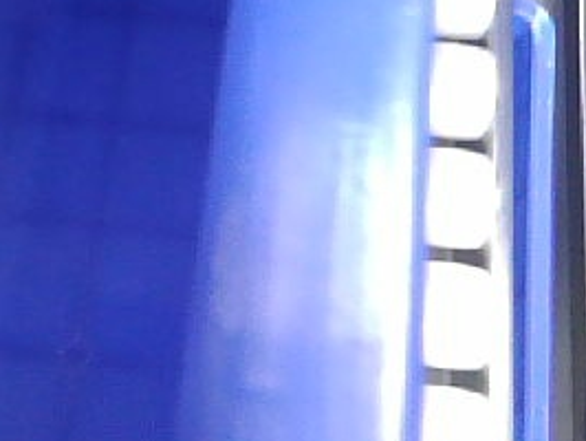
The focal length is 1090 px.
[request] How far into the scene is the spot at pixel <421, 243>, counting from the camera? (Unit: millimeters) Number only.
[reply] 120
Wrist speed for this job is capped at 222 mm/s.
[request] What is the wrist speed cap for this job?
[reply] 222 mm/s
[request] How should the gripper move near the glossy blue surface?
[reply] Slowly, without scraping it
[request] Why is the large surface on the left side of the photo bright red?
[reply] It isn't red; the large surface on the left is dark blue.
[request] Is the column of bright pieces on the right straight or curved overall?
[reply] Straight
